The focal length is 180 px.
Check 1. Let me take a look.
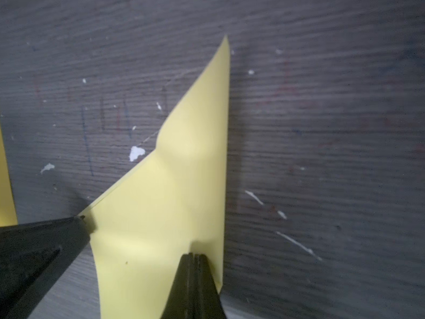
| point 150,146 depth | 9 cm |
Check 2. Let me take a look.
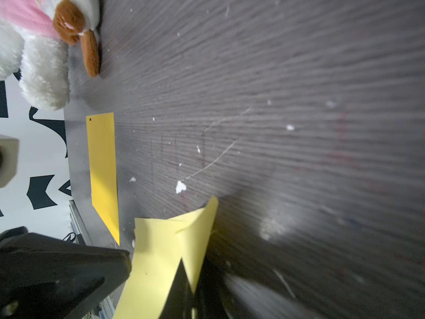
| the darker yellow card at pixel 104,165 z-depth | 22 cm |
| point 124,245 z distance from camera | 19 cm |
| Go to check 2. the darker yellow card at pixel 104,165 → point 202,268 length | 20 cm |
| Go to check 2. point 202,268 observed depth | 8 cm |
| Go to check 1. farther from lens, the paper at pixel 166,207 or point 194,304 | the paper at pixel 166,207 |
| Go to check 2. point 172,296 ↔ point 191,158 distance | 6 cm |
